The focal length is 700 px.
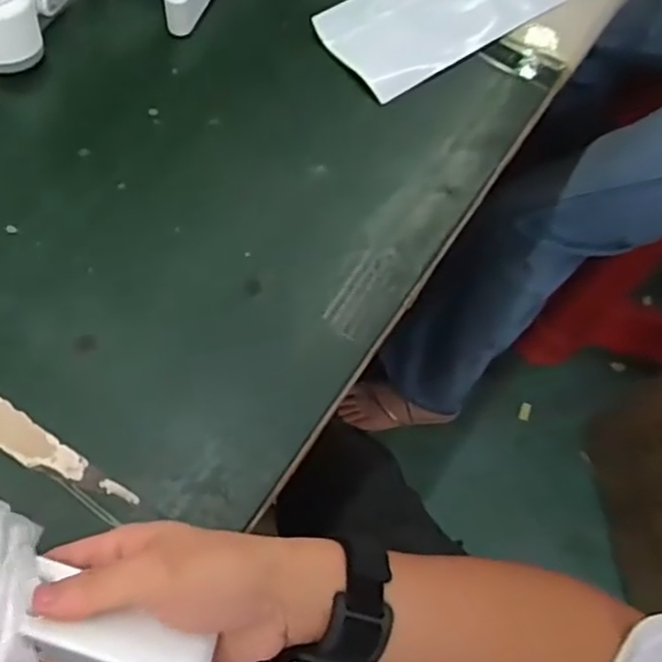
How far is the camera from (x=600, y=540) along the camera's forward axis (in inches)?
46.60

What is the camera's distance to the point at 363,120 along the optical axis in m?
0.62

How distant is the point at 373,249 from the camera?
0.57 m

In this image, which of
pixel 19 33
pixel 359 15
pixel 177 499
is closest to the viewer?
pixel 177 499

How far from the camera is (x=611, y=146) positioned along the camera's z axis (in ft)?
3.05

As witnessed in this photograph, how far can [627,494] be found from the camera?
3.686 feet

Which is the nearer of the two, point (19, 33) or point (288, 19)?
point (19, 33)

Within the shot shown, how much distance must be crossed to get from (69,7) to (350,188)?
0.31 meters

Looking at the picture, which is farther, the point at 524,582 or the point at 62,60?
the point at 62,60

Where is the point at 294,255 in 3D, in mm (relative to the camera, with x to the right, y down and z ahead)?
(-30, -59, 556)

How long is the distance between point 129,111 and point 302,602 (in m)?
0.44

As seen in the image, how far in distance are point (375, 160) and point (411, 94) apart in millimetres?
74

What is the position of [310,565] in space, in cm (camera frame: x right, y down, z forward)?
(-1.1, 11.6, 34.1)

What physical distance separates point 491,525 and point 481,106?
0.87 meters

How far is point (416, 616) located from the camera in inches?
15.62

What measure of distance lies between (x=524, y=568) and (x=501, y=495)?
0.91 m

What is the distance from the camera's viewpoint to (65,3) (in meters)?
0.61

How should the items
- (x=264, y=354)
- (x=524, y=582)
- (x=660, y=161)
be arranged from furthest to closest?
1. (x=660, y=161)
2. (x=264, y=354)
3. (x=524, y=582)

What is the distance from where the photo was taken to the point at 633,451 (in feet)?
3.63

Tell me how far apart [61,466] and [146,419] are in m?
0.07

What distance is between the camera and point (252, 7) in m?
0.67

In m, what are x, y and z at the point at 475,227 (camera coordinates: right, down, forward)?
(0.205, -0.147, 1.050)

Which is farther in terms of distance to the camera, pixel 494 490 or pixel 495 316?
pixel 494 490
